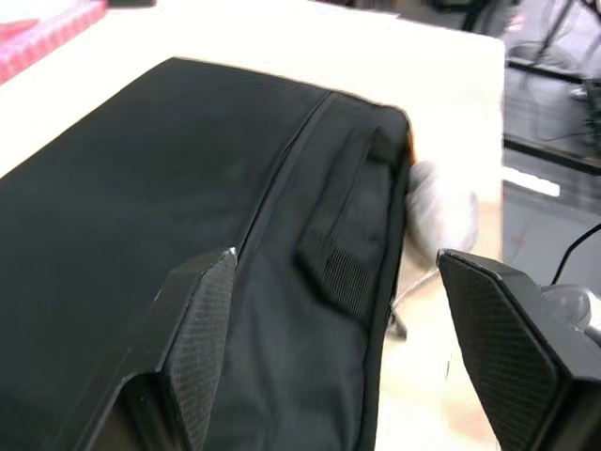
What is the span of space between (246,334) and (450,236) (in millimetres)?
159

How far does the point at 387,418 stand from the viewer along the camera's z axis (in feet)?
0.666

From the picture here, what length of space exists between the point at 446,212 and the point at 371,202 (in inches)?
2.29

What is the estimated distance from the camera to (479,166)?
352 millimetres

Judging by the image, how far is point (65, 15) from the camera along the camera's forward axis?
0.533 m

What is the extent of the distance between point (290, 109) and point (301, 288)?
6.82 inches

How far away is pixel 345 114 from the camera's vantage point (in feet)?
1.111

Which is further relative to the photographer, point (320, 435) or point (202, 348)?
point (320, 435)

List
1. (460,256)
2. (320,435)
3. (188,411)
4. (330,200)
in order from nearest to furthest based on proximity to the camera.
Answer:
(188,411) → (460,256) → (320,435) → (330,200)

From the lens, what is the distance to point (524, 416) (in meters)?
0.061

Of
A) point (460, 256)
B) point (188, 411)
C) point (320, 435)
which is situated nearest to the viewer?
point (188, 411)

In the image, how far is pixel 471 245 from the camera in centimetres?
26.9

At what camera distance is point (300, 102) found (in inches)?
13.25

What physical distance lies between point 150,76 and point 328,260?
28.8cm

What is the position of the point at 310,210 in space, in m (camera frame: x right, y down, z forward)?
(0.005, -0.009, 0.254)

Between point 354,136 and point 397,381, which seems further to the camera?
point 354,136

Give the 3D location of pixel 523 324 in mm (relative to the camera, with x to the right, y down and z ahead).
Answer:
(38, 17, 63)

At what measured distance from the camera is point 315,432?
0.581ft

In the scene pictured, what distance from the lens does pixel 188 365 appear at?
0.062 meters

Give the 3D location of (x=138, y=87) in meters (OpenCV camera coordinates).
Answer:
(-0.163, -0.135, 0.365)

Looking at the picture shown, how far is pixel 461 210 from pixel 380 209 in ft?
0.207

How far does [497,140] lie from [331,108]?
0.597 ft

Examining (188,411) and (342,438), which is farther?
(342,438)
